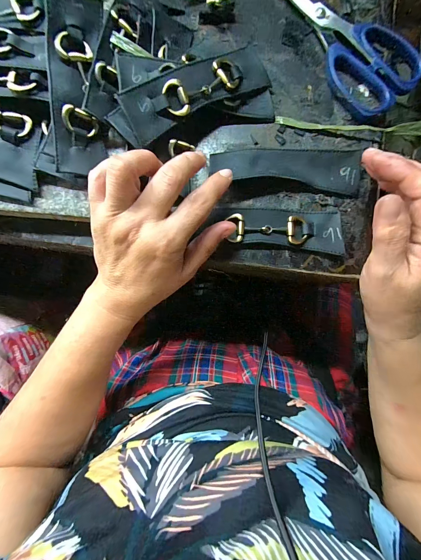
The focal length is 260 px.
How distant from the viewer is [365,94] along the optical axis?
0.808ft

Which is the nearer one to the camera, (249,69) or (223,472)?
(223,472)

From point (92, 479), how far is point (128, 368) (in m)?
0.167

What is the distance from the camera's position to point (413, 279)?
7.11 inches

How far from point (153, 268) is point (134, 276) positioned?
1.8 centimetres

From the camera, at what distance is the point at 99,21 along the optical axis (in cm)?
20.4

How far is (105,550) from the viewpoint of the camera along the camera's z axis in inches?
6.26

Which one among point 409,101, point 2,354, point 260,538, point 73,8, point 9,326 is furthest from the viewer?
point 409,101

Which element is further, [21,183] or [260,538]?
[21,183]

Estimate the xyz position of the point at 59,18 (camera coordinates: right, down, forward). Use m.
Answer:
(-0.110, -0.191, 0.188)

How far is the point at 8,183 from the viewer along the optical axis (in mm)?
208

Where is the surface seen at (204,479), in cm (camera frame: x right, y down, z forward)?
(-0.5, 15.2, 19.7)

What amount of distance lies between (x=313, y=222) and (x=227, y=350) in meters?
0.195

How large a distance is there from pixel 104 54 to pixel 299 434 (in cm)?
38.1

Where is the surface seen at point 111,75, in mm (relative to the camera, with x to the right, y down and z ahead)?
(-79, -163, 205)

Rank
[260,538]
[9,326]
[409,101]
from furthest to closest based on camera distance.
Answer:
[409,101] → [9,326] → [260,538]

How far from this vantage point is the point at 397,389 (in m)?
0.240

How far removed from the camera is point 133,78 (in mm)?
201

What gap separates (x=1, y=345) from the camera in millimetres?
318

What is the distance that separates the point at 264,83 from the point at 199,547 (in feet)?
1.181

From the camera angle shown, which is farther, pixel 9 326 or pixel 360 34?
pixel 9 326

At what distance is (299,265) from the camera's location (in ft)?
0.776

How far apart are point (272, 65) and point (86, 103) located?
7.01 inches
